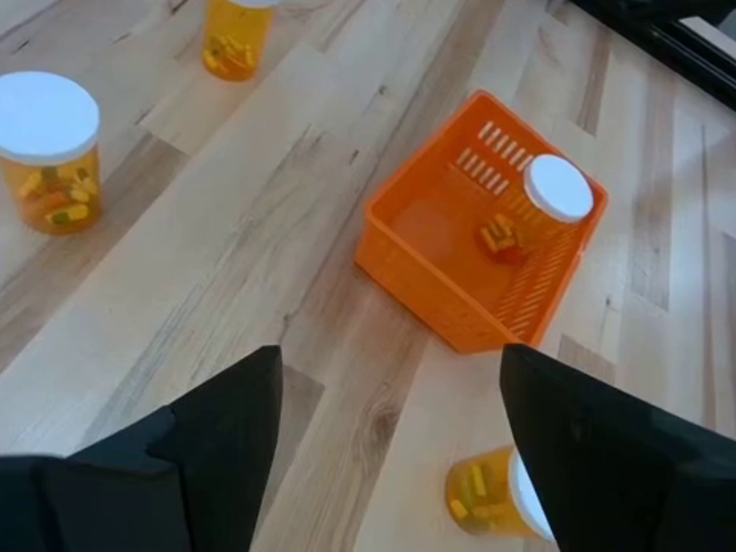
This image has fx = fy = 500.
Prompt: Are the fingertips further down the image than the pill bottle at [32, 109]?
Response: yes

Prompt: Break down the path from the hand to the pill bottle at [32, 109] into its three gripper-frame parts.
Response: 14.0 cm left, 5.2 cm up and 11.4 cm forward

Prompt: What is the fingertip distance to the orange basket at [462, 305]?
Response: approximately 15.1 cm

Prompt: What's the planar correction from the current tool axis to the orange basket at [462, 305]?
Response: 4.5 cm right and 4.3 cm down

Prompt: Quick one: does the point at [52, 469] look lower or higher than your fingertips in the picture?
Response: lower

